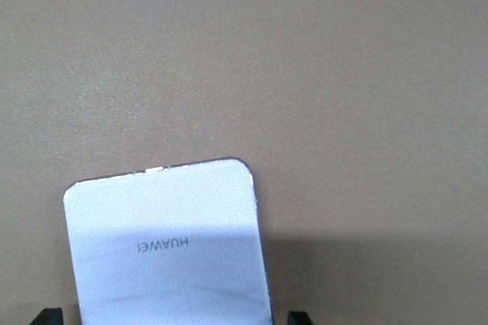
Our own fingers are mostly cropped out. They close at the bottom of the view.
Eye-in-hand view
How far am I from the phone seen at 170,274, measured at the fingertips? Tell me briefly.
Looks like 1.4 inches.
